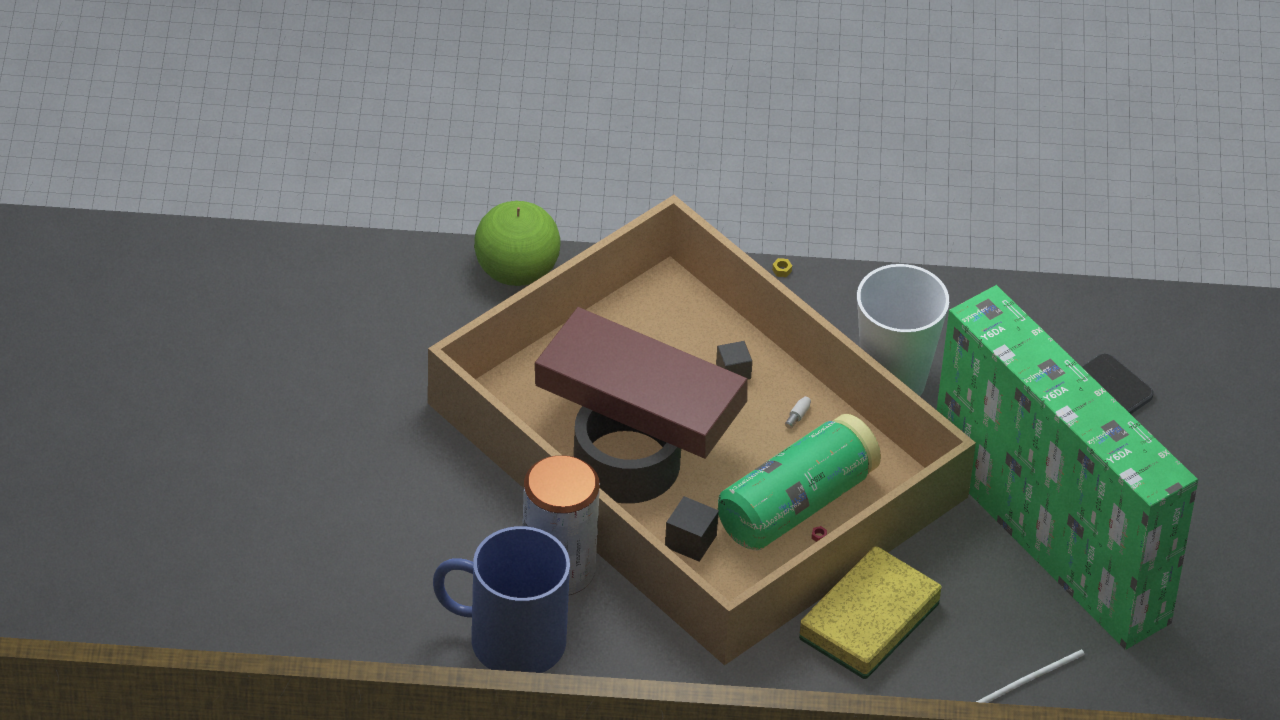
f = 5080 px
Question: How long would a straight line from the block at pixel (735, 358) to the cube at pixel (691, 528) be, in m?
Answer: 0.22 m.

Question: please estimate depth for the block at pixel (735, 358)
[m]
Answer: 4.65 m.

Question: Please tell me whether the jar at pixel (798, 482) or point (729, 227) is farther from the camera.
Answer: Point (729, 227).

